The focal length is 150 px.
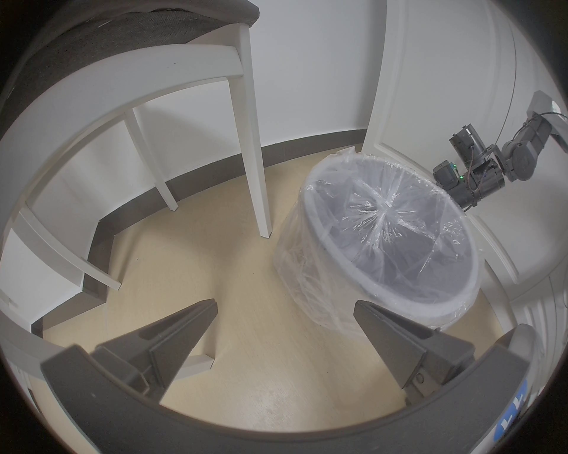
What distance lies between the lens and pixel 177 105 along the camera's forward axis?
12.03 inches

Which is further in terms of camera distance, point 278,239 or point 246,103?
point 278,239

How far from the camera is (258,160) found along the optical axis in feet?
0.786

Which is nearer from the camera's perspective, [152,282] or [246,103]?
[246,103]

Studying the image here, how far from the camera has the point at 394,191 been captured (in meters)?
0.213

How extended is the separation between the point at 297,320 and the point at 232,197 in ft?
1.364

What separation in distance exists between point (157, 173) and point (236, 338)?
50.1cm

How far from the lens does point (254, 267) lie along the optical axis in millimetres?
358

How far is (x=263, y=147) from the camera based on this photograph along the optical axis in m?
0.559

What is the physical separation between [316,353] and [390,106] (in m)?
0.700

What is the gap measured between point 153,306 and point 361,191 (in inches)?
20.78

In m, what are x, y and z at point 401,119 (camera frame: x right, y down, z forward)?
(0.367, -0.339, 0.341)

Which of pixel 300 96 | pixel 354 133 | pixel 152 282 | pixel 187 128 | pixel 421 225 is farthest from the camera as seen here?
pixel 354 133

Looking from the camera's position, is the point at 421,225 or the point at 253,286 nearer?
the point at 421,225

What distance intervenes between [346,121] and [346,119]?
0.011 metres

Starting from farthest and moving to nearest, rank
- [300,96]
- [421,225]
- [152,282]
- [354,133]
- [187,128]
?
1. [354,133]
2. [300,96]
3. [187,128]
4. [152,282]
5. [421,225]

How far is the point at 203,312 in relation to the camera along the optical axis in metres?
0.077

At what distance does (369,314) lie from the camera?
0.074m

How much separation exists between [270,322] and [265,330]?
1.9cm

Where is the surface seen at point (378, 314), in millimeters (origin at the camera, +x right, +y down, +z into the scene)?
(51, 47, 67)

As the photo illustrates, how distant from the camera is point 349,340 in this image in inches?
9.92

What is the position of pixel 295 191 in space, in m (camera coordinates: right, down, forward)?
(0.039, -0.124, 0.514)

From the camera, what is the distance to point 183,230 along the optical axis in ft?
1.401
